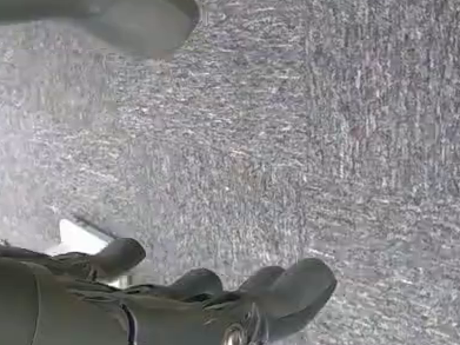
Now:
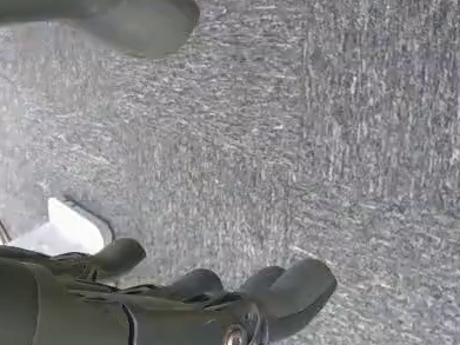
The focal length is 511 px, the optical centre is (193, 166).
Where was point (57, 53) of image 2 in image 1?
[60, 75]
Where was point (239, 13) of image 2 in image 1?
[238, 18]
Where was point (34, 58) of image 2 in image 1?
[39, 82]
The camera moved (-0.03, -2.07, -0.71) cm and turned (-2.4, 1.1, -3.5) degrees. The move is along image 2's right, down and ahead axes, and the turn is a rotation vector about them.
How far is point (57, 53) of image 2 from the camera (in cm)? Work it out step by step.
Match in image 1: (60, 75)
Lens distortion: small
Corrected for the turn = (60, 75) rotated by (2.4, -1.1, 3.5) degrees = (55, 44)
Parallax in y = 44 − 53 = -9 px, too small to triangulate
Depth ≈ 115.5 cm
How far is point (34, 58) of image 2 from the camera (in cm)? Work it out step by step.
Match in image 1: (39, 82)
Lens distortion: small
Corrected for the turn = (39, 82) rotated by (2.4, -1.1, 3.5) degrees = (33, 50)
Parallax in y = 50 − 58 = -8 px, too small to triangulate
Depth ≈ 123.8 cm
